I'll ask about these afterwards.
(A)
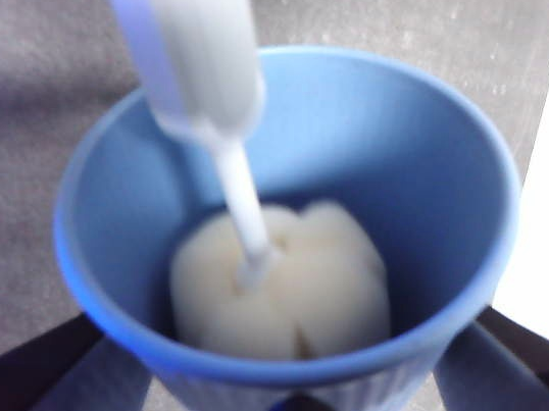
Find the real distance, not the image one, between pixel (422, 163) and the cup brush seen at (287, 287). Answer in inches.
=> 1.6
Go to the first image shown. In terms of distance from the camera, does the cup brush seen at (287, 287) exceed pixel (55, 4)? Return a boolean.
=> False
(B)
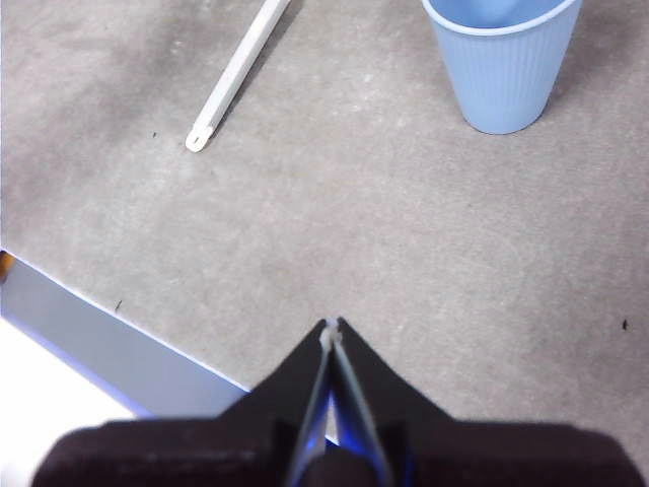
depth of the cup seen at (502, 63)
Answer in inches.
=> 9.8
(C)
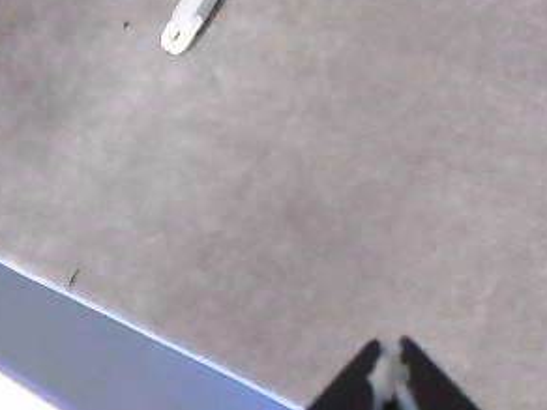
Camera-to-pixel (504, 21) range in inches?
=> 15.5
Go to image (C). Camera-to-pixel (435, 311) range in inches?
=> 14.1
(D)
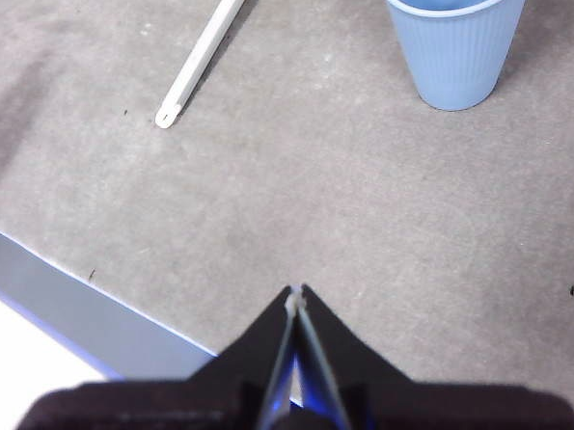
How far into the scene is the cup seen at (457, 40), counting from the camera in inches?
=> 9.6
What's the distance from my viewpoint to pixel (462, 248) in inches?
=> 10.9
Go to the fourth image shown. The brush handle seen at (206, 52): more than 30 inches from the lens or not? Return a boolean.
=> False
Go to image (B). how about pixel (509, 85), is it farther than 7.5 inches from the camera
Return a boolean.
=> True
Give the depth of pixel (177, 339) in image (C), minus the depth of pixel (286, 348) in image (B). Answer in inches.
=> 4.4
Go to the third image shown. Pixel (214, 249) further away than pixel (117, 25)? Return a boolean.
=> False
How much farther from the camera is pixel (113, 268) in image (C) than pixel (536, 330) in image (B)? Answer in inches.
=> 7.6
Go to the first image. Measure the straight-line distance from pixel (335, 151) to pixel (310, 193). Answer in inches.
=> 0.6
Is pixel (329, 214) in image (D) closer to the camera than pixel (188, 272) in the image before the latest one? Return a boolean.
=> True
